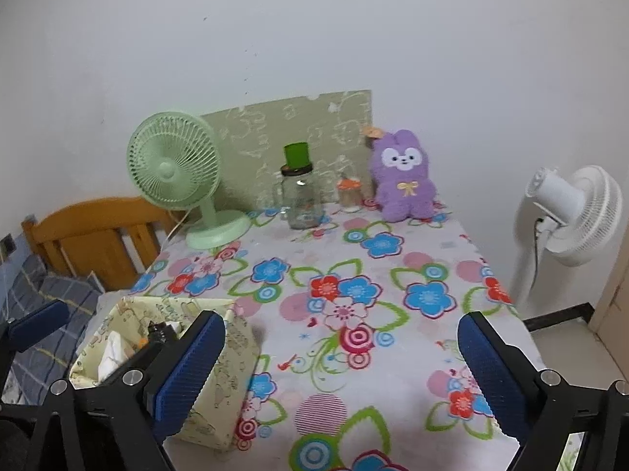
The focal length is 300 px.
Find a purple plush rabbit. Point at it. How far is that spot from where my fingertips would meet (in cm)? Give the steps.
Where the fingertips would meet: at (342, 313), depth: about 12.9 cm
Purple plush rabbit: at (406, 191), depth: about 62.0 cm
Ahead = object depth - fingertip depth = 62.0 - 12.9 = 49.1 cm
Right of the fingertips: about 13.8 cm
Down from the fingertips: about -12.2 cm
Distance = sqrt(ahead^2 + right^2 + down^2) = sqrt(49.1^2 + 13.8^2 + (-12.2)^2) = 52.4 cm
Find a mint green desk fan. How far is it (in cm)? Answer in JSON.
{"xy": [172, 149], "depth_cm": 48.2}
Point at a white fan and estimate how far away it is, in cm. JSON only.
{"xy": [583, 208], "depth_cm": 56.0}
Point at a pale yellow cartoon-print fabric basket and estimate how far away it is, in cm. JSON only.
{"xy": [212, 420], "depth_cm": 21.8}
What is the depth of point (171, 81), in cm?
60.9
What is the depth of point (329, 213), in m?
0.720
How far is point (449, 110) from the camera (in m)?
0.665
